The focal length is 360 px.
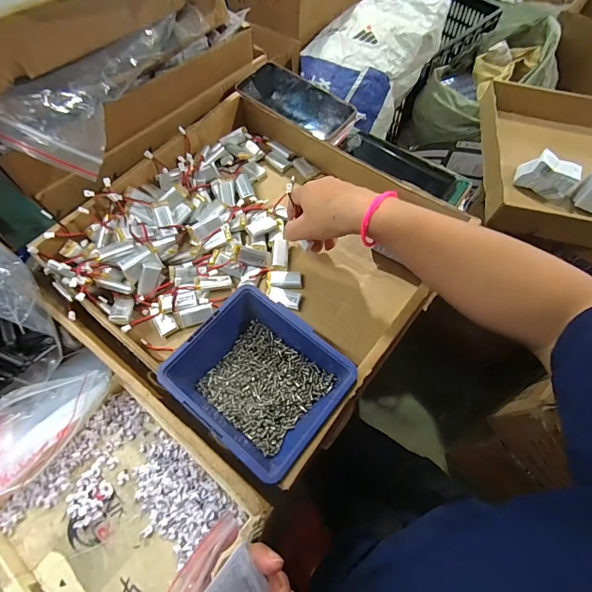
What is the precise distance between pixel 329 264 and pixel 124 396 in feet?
0.867

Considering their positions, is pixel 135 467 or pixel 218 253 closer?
pixel 135 467

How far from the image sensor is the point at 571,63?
117.2 centimetres

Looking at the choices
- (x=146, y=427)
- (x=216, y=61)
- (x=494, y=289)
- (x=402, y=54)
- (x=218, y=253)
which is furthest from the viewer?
(x=402, y=54)

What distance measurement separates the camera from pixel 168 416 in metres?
0.307

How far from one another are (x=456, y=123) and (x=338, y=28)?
0.464 meters

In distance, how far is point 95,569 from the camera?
11.79 inches

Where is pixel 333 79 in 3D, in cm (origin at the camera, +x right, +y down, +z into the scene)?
(11.2, -64.7, 107.0)

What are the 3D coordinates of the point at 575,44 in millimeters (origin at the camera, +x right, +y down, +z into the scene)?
(890, -801, 1142)

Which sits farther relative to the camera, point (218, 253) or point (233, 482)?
point (218, 253)

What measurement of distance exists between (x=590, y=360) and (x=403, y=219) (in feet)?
0.527

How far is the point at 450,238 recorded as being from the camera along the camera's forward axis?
287 mm

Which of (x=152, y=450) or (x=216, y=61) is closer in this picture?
(x=152, y=450)

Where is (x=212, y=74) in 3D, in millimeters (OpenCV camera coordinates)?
(-116, -309, 500)

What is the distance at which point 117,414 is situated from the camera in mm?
351

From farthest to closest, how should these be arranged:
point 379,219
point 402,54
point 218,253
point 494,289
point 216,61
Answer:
point 402,54 > point 216,61 > point 218,253 > point 379,219 > point 494,289

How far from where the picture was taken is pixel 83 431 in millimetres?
343

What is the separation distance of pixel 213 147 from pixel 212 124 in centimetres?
2.9

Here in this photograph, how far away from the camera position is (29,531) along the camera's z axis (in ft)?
1.028

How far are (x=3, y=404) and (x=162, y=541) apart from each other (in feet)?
0.622

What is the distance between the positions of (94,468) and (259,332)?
7.70 inches

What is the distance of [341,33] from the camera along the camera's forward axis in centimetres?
106.6

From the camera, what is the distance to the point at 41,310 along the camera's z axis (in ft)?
1.152
